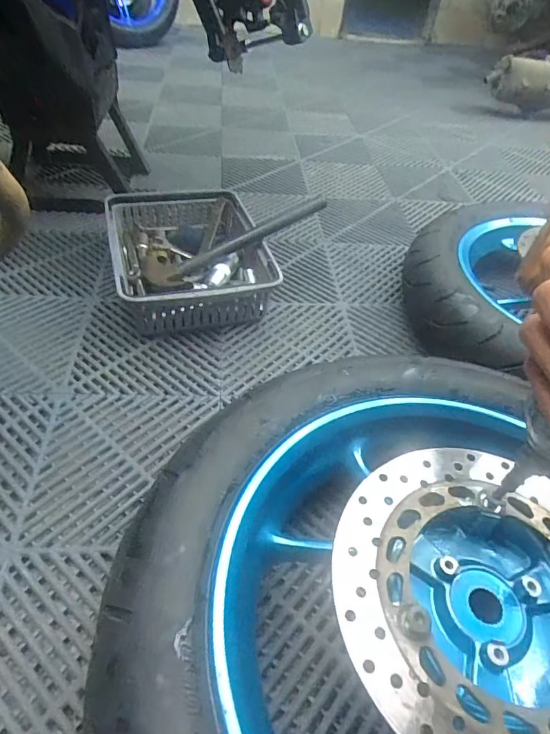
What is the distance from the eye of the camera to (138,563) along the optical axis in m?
0.316

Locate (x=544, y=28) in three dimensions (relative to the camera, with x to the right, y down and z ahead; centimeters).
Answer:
(97.4, -122.4, 167.6)

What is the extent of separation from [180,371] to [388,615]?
16.59 inches

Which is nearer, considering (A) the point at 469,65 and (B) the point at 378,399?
(B) the point at 378,399

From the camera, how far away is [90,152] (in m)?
0.828

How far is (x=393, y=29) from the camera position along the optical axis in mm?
2359

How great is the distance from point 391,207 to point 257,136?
1.560 feet

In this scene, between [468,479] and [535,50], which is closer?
[468,479]

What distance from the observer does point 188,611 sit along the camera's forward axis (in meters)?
0.299

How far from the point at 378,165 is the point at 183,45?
127.6 cm

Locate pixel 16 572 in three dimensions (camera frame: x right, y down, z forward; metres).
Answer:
(-0.239, 0.190, 0.428)

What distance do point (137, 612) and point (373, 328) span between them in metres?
0.546

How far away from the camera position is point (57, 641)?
395 millimetres

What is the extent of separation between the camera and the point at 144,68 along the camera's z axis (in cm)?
158.5

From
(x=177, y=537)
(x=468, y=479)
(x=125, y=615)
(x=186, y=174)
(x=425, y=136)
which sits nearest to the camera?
(x=125, y=615)

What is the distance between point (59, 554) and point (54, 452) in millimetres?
120

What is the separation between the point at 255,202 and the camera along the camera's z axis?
1.013m

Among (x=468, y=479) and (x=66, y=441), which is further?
(x=66, y=441)

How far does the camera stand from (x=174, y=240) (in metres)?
0.827

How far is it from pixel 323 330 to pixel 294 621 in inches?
16.51

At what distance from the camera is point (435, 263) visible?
0.663 metres

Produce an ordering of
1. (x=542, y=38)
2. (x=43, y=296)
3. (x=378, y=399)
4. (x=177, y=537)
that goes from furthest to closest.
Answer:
1. (x=542, y=38)
2. (x=43, y=296)
3. (x=378, y=399)
4. (x=177, y=537)

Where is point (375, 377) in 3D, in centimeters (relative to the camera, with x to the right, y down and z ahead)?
(10.1, 1.0, 46.5)
